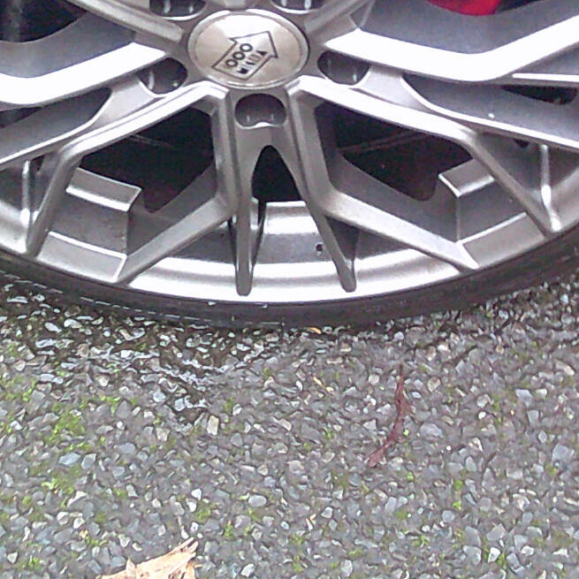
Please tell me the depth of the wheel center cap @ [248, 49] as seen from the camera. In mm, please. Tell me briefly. The range from the camera to the wheel center cap @ [248, 49] is 982 mm.
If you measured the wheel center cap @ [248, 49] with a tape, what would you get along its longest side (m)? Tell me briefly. The true length of the wheel center cap @ [248, 49], not its pixel size, is 0.064 m.
